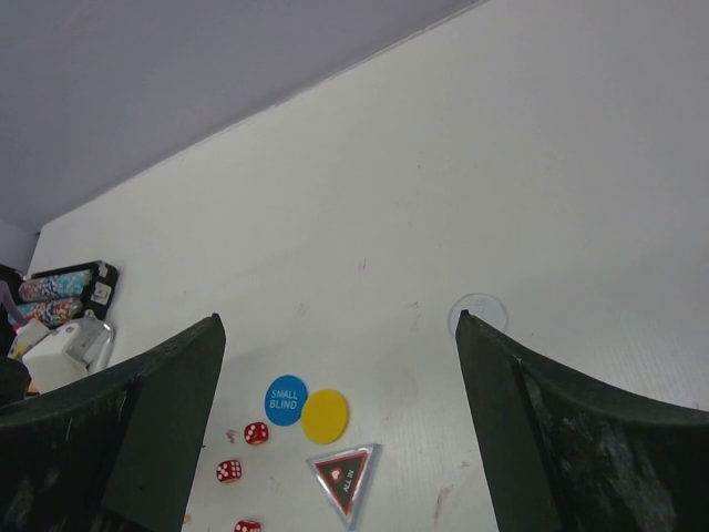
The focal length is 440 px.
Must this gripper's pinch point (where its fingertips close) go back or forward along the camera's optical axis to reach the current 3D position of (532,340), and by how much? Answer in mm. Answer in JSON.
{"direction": "forward", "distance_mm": 207}

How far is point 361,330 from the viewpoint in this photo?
43.4 centimetres

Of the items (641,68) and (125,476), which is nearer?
(125,476)

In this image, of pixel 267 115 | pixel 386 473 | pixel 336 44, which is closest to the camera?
pixel 386 473

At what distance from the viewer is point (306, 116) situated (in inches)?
24.46

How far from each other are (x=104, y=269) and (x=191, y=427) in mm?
633

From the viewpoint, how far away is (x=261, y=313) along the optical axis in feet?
1.659

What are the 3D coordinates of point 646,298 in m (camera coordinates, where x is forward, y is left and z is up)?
(0.330, -0.221, -0.023)

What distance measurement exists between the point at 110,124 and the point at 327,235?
1.447 feet

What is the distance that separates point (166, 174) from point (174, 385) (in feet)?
2.341

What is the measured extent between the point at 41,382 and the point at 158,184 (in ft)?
1.443

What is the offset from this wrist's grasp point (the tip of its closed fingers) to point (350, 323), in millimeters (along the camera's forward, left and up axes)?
(295, 1, -36)

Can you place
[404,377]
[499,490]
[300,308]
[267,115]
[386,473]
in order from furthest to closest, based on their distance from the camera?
[267,115] > [300,308] > [404,377] > [386,473] > [499,490]

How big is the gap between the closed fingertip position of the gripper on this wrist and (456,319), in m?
0.264

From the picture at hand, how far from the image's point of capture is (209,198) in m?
0.647

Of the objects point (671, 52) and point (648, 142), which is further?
point (671, 52)

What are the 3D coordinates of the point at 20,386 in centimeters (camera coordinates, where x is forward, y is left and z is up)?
(30.9, 24.3, -8.5)

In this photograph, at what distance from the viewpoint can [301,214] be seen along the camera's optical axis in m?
0.543

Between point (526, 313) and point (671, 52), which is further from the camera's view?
point (671, 52)

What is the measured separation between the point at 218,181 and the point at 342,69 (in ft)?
0.810

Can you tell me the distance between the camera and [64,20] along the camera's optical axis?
0.533m

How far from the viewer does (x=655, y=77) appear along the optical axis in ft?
1.313

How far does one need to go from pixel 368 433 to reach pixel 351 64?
501 millimetres

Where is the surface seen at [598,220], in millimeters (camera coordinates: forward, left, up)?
(371, -207, 42)

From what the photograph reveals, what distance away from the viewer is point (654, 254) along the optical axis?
0.339 metres

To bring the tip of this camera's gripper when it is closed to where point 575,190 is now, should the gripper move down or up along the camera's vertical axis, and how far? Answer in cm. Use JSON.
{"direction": "up", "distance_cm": 9.1}

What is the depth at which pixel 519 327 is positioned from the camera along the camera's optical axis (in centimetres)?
36.5
